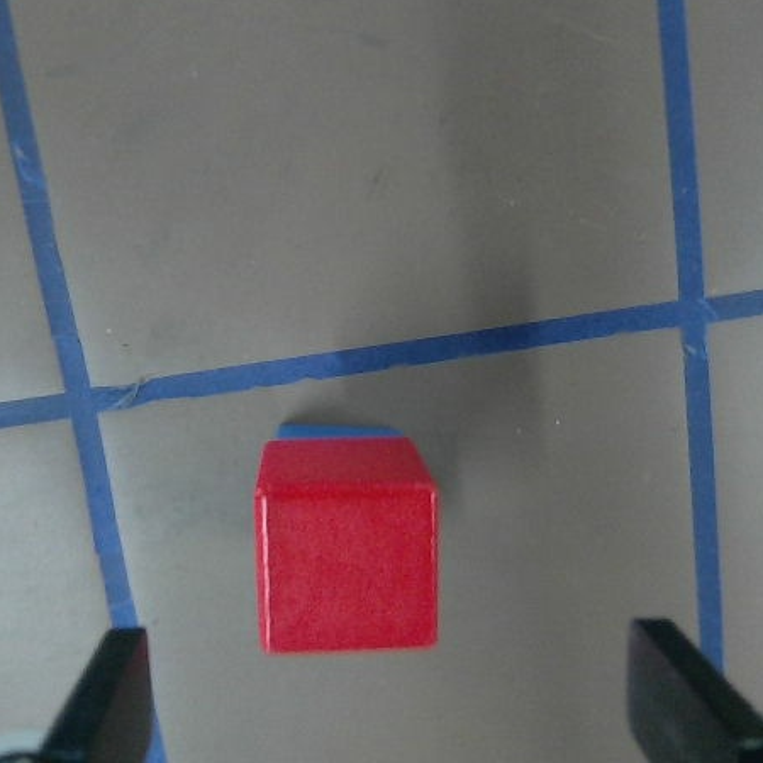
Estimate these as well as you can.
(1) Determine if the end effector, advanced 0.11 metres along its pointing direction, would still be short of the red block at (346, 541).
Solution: Nope.
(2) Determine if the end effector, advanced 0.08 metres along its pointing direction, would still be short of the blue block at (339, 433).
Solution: Yep.
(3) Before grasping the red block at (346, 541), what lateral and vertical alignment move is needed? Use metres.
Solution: left: 0.006 and up: 0.003
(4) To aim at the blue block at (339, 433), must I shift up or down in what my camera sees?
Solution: up
